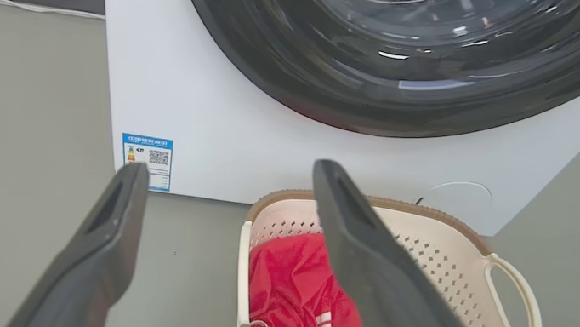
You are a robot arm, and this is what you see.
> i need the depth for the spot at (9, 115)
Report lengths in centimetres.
It's roughly 69.1 cm from the lens.
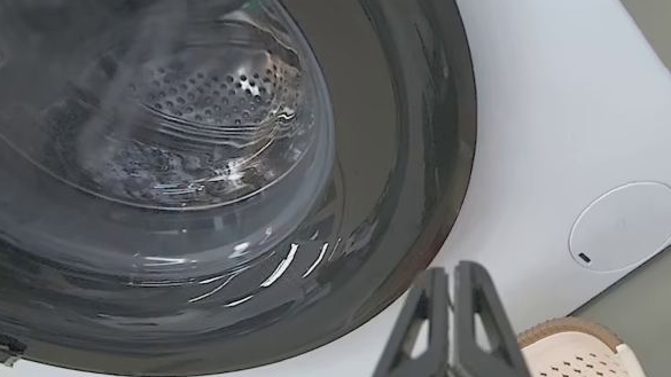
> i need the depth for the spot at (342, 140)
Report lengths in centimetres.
It's roughly 44.7 cm from the lens.
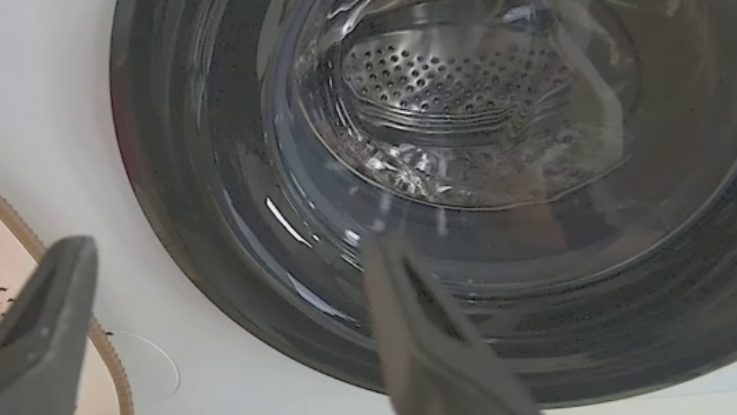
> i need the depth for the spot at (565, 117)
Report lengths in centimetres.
It's roughly 52.8 cm from the lens.
